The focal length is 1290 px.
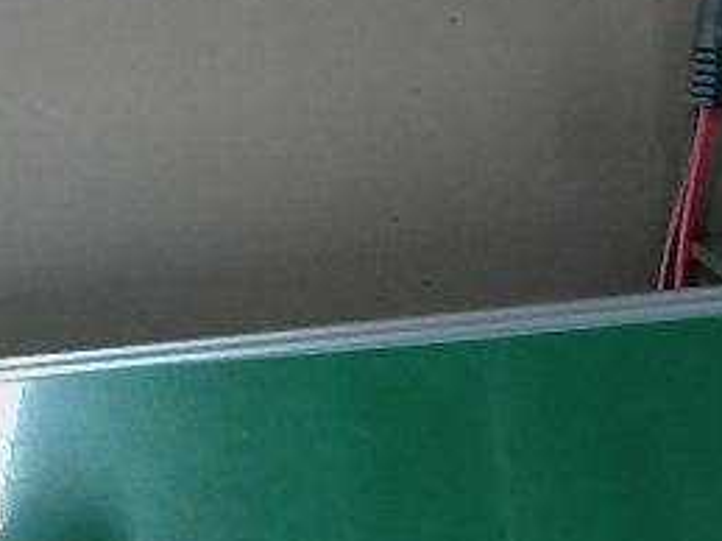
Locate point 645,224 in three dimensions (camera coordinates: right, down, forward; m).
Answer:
(0.060, -0.009, 0.289)

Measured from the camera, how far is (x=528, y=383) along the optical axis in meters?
0.227

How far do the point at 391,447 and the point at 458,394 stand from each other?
15 millimetres

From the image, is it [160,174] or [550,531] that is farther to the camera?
[160,174]

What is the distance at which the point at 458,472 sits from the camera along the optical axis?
23.0cm

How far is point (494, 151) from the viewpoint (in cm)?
29.0

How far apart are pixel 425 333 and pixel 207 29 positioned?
0.102m

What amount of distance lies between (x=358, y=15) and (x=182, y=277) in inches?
2.76

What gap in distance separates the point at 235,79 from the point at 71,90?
38 mm

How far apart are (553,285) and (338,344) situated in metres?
0.079

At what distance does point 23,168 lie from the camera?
0.297 metres

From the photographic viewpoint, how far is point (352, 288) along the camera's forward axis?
295 mm

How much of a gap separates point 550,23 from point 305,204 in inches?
2.53

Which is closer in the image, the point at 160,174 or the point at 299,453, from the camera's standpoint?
the point at 299,453

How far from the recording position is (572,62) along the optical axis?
11.29 inches

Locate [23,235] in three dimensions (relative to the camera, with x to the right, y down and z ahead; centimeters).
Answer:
(-7.9, -0.9, 29.8)

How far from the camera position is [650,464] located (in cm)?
22.8

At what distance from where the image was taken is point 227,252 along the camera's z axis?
296 millimetres

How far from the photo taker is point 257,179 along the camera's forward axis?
294mm

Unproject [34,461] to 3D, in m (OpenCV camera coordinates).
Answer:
(-0.061, 0.036, 0.236)
